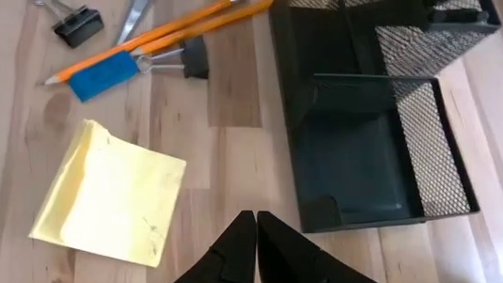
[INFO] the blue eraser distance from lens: 22.4 cm
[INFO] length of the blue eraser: 5.0 cm
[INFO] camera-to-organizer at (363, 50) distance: 23.6 cm
